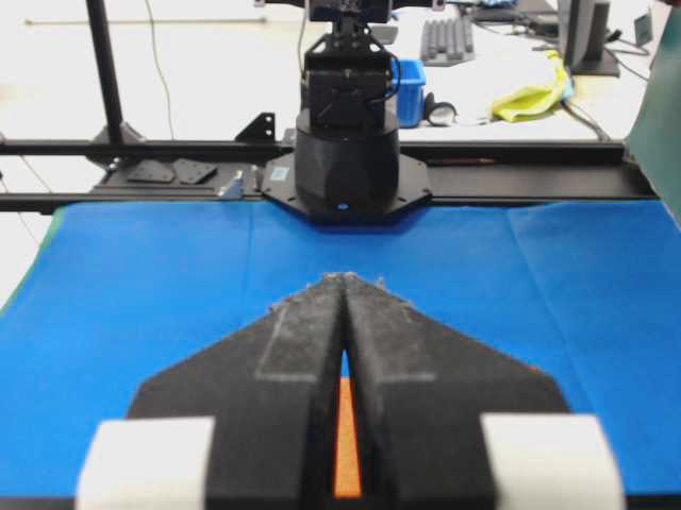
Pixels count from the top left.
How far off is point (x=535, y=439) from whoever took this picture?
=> about 8.0cm
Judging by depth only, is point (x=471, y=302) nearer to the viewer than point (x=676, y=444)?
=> nope
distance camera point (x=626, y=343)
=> about 58.2cm
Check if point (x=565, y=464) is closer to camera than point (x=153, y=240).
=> yep
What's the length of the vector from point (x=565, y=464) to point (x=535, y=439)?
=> about 0.4cm
